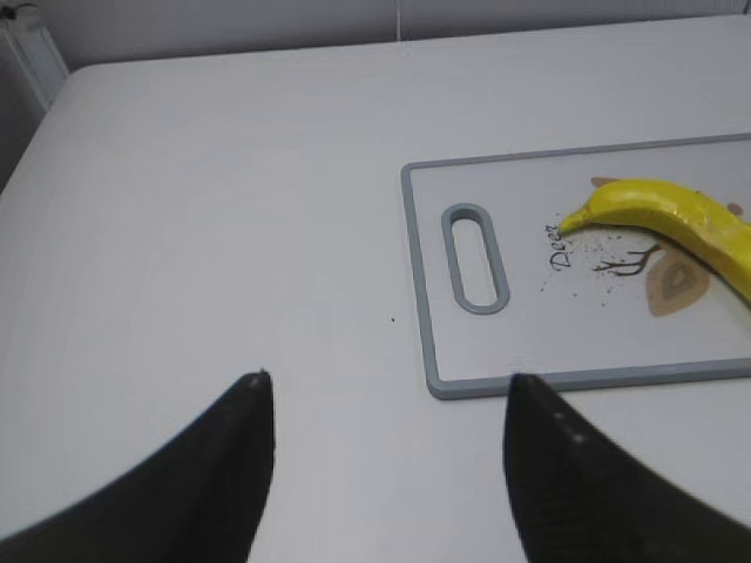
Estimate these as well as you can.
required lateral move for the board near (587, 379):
right
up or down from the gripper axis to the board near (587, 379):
down
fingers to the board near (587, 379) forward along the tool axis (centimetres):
22.1
